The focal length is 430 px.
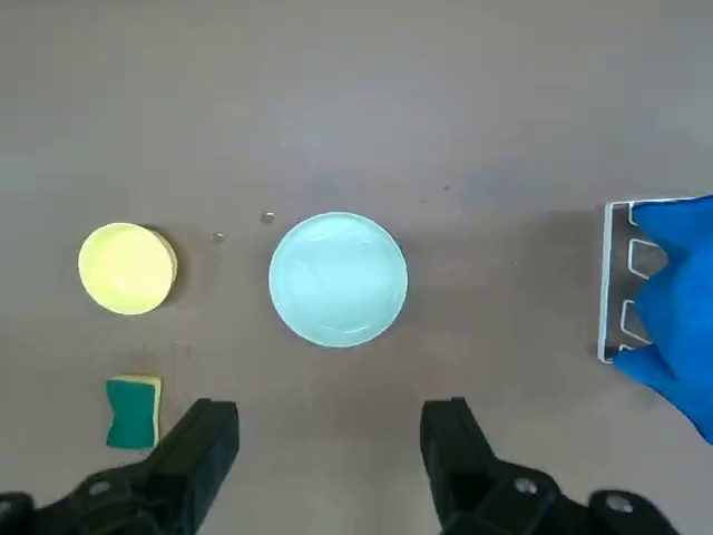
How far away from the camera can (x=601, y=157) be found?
56.3cm

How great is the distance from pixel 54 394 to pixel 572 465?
0.78 meters

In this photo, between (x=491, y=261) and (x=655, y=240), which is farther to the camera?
(x=491, y=261)

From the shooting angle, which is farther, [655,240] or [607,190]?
[607,190]

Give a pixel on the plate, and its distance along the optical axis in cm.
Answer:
(338,279), 59.1 cm

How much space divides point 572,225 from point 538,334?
0.16 metres

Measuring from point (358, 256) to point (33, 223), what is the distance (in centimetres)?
44.1

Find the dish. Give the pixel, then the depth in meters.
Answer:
(128, 268), 0.583 meters

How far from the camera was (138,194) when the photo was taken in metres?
0.57

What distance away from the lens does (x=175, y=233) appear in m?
0.58

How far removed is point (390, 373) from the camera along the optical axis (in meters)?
0.62

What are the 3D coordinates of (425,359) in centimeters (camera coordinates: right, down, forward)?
(9.3, 12.5, 61.6)

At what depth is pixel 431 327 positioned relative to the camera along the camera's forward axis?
1.991 ft

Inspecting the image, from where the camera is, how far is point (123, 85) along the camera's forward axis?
1.787ft

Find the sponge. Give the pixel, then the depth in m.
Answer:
(135, 410), 0.616 m

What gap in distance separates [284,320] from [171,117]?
0.30 meters

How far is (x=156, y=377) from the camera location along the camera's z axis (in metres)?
0.62

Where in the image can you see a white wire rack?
[617, 281]

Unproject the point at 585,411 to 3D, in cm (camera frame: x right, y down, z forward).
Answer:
(33.4, 20.7, 63.4)

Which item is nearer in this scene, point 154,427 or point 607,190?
point 607,190

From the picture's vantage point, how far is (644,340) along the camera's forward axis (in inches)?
23.68
